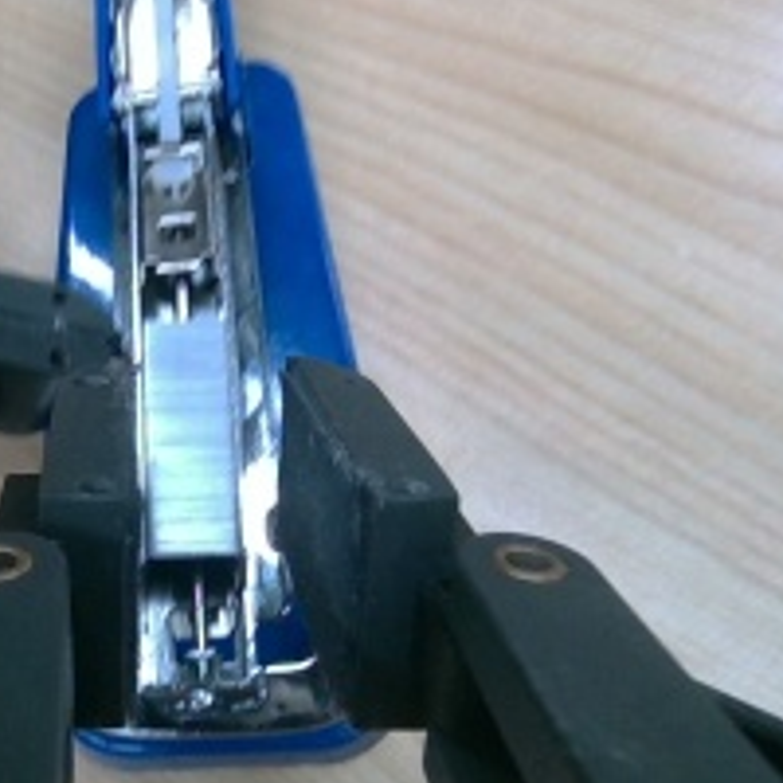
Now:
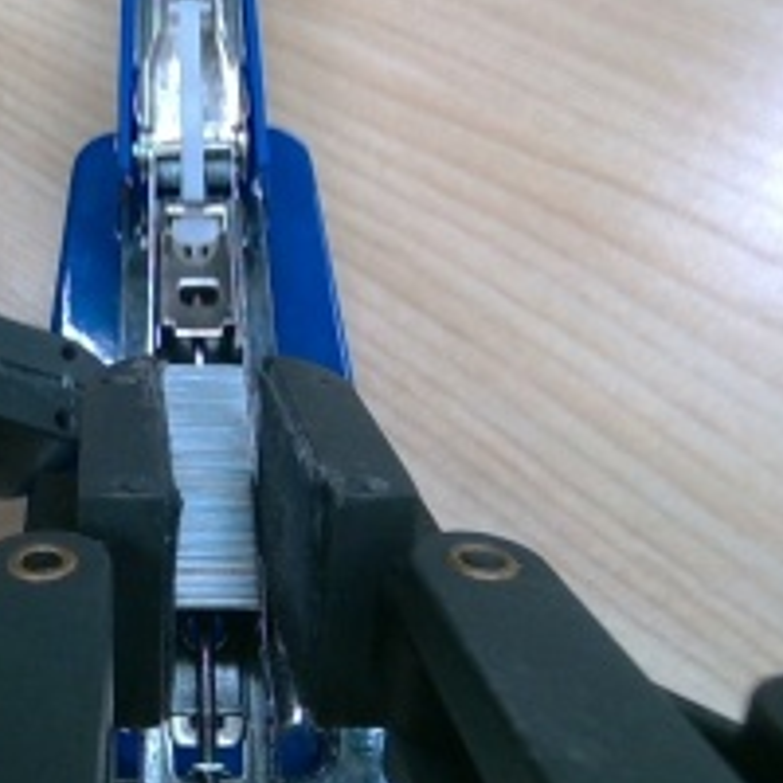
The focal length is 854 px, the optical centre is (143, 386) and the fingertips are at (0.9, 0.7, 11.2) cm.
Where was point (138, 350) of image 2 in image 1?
[126, 289]
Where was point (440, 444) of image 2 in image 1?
[434, 352]
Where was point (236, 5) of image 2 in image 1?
out of view
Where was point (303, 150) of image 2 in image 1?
[286, 81]
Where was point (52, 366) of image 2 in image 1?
[45, 310]
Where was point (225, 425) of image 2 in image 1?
[207, 378]
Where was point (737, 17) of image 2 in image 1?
out of view
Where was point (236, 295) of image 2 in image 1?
[214, 226]
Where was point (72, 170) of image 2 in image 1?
[68, 126]
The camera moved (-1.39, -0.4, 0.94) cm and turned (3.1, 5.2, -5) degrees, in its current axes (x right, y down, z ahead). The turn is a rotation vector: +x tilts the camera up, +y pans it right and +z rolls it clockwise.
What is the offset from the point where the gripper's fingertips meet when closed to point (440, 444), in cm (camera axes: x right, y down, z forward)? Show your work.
In image 1: (434, 352)
Lens distortion: small
Corrected for the turn = (434, 352) rotated by (-3.1, -5.2, 5) degrees = (350, 420)
Shift in x = 350 - 440 = -90 px
Pixels from centre = 350 - 143 = 207 px
Depth = (focal length * move right - pixels from centre * move ahead) / shift = (854 * (-1.39) - 207 * 0.94) / (-90) = (-1187.06 - 194.58) / (-90) = -1381.64 / (-90) = 15.4 cm
Right of the camera = (x - centre x) * depth / focal length = (440 - 143) * 15.4 / 854 = 5.4 cm
Down from the camera = (y - centre y) * depth / focal length = (444 - 386) * 15.4 / 854 = 1.0 cm
From the fingertips = (right, down, depth) - fingertips = (5.4, 1.0, 15.4) - (0.9, 0.7, 11.2) = (4.5, 0.3, 4.2) cm
Between the fingers? no
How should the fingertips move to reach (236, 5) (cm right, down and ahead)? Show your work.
In image 1: out of view, so can't triangulate
Depth by eye ≈ 15.7 cm
Right of the camera = (x - centre x) * depth / focal length = (236 - 143) * 15.7 / 854 = 1.7 cm
Down from the camera = (y - centre y) * depth / focal length = (5 - 386) * 15.7 / 854 = -7.0 cm
From the fingertips = (right, down, depth) - fingertips = (1.7, -7.0, 15.7) - (0.9, 0.7, 11.2) = (0.8, -7.7, 4.5) cm
Between the fingers? no
